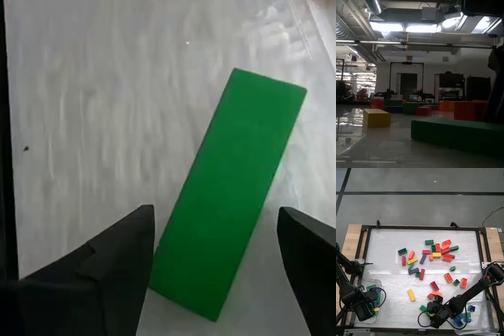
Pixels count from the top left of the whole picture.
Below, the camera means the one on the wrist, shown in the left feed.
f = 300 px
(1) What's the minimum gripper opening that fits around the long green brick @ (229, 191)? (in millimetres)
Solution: A grasp on the long green brick @ (229, 191) requires a jaw opening of about 29 millimetres.
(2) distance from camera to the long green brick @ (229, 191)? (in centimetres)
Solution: Measured from the camera, the long green brick @ (229, 191) is 11.1 centimetres away.
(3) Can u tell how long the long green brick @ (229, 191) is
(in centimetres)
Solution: At its longest, the long green brick @ (229, 191) measures roughly 9.1 centimetres.
